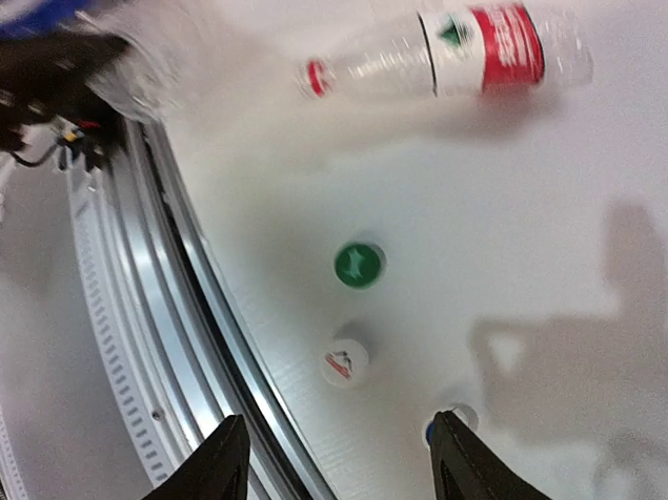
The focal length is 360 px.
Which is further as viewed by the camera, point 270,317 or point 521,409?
point 270,317

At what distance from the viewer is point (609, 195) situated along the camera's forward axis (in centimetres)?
20.4

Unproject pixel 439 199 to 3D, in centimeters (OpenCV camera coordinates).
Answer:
(7.4, -3.6, 24.3)

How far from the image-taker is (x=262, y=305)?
0.264 m

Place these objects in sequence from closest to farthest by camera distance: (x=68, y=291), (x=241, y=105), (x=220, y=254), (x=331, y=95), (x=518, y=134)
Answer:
(x=518, y=134), (x=331, y=95), (x=220, y=254), (x=241, y=105), (x=68, y=291)

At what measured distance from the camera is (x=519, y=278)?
21.4cm

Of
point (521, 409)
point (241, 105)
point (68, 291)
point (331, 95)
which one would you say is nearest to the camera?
point (521, 409)

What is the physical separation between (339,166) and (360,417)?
0.184 m

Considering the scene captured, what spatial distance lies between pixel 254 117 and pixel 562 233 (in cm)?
27.4

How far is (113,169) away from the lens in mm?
362

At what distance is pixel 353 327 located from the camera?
9.44 inches

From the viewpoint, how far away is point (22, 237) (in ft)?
1.365

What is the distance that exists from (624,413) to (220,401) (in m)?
0.299

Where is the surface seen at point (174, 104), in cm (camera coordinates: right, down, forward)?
(-18.0, -16.4, 35.5)

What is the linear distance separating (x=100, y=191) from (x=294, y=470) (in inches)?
14.32

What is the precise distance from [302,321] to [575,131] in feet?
0.830

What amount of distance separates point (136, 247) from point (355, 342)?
238 mm

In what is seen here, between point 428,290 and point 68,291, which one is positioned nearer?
point 428,290

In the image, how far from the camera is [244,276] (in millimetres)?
274

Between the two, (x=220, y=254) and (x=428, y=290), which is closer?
(x=428, y=290)

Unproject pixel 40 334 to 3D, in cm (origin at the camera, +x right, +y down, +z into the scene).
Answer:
(-38.3, 11.1, 35.0)

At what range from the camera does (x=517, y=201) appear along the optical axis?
22.5 centimetres

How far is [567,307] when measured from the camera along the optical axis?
200mm
